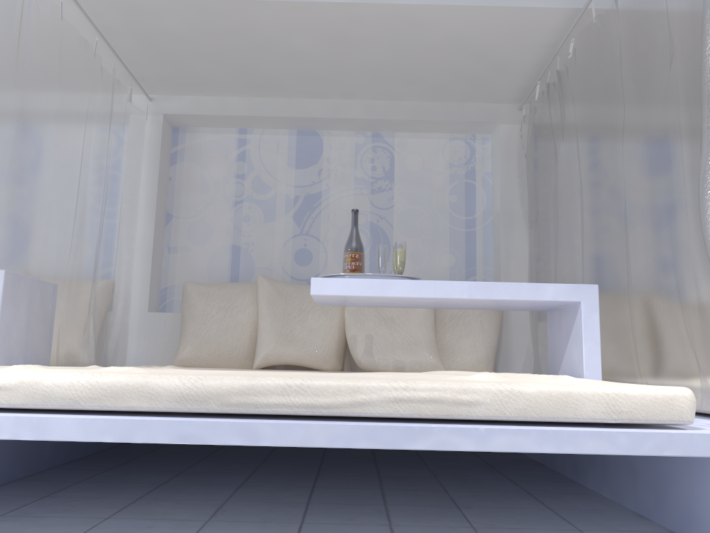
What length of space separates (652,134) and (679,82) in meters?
0.26

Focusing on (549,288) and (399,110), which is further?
(399,110)

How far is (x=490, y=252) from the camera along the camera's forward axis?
3739 millimetres

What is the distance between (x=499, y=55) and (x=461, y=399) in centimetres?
222

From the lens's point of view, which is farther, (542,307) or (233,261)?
(233,261)

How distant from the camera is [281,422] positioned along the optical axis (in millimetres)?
1418

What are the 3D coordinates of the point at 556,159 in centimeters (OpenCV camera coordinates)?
(98, -52, 301)

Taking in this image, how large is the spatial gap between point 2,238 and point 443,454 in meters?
2.21

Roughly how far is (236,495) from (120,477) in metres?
0.54

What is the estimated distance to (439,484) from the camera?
2.31 meters

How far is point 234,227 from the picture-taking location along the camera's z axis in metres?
3.76

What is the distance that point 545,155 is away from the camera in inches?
125

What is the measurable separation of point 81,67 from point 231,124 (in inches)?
44.9

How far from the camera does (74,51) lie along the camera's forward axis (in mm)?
2681

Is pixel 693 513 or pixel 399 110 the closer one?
pixel 693 513

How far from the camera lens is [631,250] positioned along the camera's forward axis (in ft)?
6.85

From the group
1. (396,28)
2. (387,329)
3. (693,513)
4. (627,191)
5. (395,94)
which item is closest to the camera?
(693,513)

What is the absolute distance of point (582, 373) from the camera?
2243mm

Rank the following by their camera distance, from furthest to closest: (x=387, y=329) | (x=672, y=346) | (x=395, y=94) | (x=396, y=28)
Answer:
(x=395, y=94) → (x=387, y=329) → (x=396, y=28) → (x=672, y=346)

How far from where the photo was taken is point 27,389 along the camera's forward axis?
145 centimetres

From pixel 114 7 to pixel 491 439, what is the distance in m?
2.50

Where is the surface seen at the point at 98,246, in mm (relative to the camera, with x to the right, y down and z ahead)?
(-1251, -100, 3002)

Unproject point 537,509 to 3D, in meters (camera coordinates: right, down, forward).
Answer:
(0.57, 0.76, 1.93)
